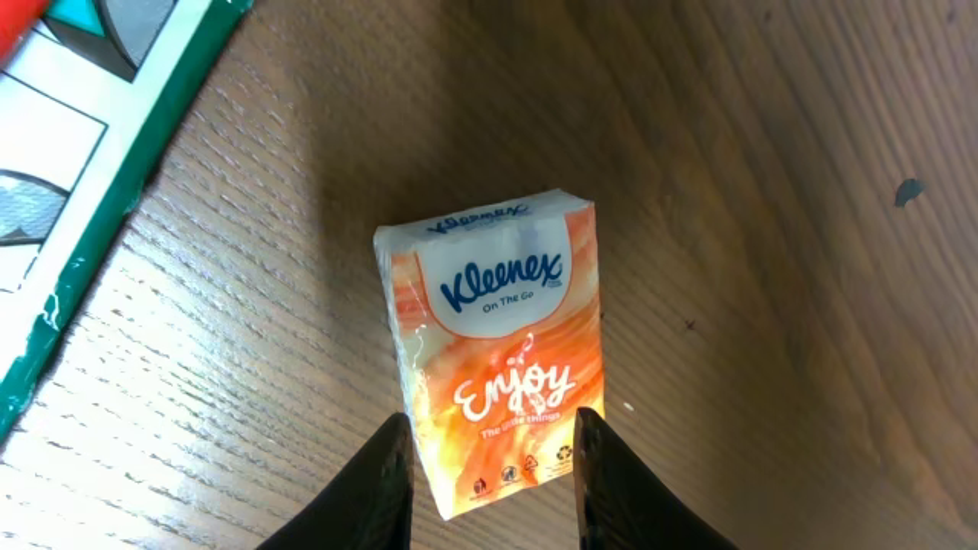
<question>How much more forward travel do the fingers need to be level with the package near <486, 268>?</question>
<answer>11 millimeters</answer>
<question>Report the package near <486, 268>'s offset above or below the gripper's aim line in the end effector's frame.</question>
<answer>Up: 34 millimeters</answer>
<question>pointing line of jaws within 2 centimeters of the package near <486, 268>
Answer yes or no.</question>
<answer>No</answer>
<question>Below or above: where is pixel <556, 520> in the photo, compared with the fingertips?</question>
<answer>Below</answer>
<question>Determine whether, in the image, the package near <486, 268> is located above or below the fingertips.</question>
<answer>Above</answer>
